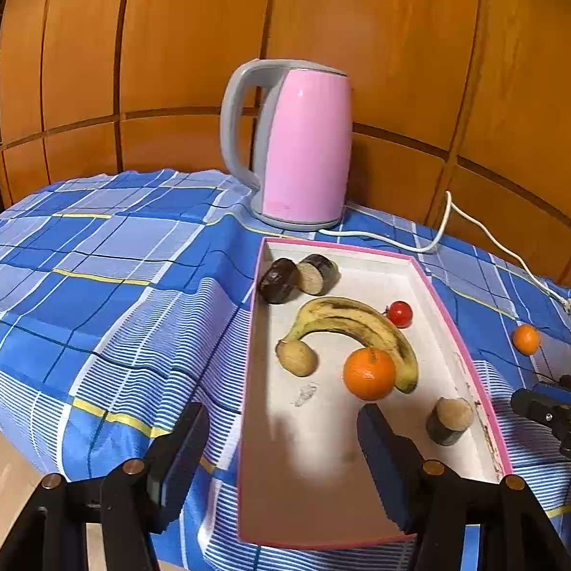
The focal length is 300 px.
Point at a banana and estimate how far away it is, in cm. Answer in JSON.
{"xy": [345, 316], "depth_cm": 25.3}
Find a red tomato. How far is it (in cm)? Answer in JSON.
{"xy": [398, 311], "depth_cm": 27.1}
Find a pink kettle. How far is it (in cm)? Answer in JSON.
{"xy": [302, 150], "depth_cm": 33.0}
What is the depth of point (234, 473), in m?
0.171
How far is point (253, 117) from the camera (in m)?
0.480
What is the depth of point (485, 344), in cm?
29.2
